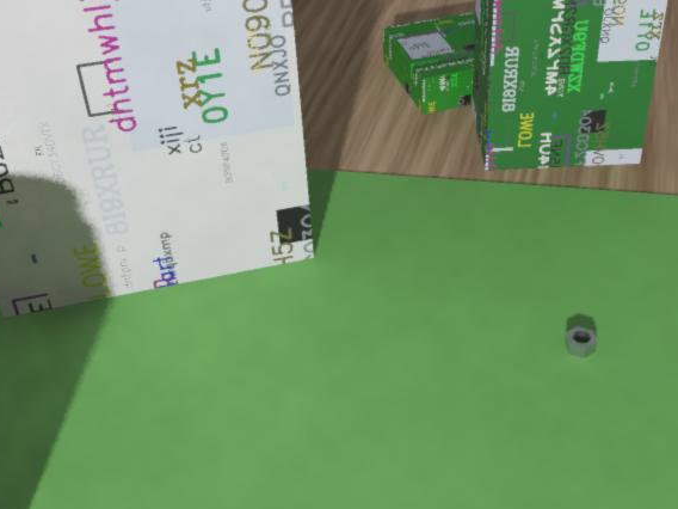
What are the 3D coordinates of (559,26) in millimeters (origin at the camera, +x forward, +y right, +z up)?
(510, 117, 121)

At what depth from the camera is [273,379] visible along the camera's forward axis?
44.5cm

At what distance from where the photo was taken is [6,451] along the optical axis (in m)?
0.42

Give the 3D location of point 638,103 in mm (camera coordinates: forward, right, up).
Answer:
(539, 169, 85)

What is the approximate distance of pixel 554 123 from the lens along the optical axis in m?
0.55

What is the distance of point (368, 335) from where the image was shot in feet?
1.52

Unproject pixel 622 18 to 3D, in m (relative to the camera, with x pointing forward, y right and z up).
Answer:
(0.507, 0.150, 0.125)

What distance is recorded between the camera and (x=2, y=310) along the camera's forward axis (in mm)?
483

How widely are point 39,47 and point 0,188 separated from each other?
2.83 inches

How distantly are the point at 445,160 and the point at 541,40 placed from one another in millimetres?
97

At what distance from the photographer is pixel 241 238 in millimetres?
491

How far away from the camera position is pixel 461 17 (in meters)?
0.67

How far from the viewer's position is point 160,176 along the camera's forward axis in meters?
0.46

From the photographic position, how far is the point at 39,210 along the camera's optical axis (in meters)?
0.45

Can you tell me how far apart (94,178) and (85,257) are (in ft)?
0.15
